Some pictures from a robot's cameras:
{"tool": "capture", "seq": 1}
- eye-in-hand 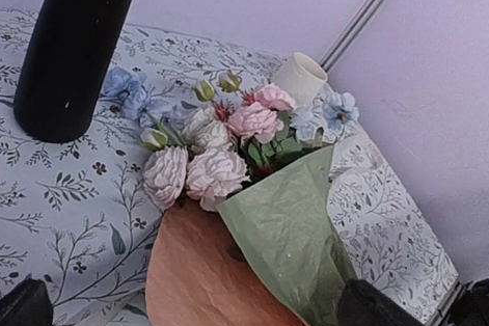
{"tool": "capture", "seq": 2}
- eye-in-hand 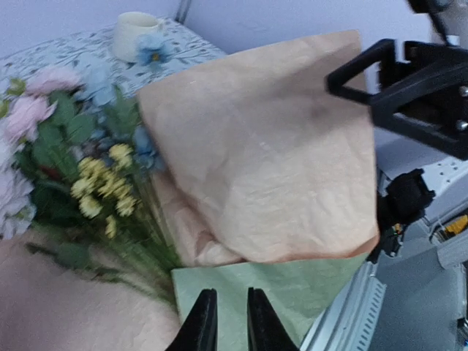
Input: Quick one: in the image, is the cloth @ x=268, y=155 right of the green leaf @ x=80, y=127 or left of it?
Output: right
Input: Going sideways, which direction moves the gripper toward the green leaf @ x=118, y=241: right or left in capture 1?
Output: left
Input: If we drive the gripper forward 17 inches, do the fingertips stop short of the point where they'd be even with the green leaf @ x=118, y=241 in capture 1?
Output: nope
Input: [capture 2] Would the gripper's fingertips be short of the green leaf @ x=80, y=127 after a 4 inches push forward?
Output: yep
